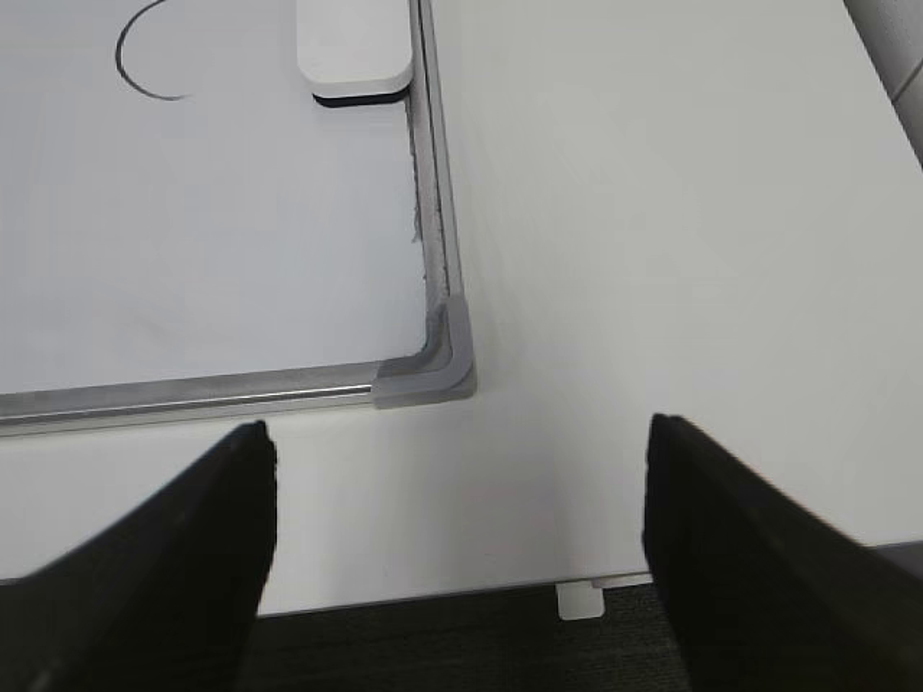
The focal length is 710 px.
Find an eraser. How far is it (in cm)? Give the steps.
Location: (355, 43)
Endpoints: (297, 53), (411, 53)
Size in pixels = 411 − 297 = 114 px
True size ≈ 6.0 cm
Distance from the camera = focal length × true size / size in pixels = 710 × 6.0 / 114 = 37.4 cm
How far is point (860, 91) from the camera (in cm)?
39.7
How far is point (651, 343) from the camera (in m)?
0.334
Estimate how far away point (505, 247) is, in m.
0.357
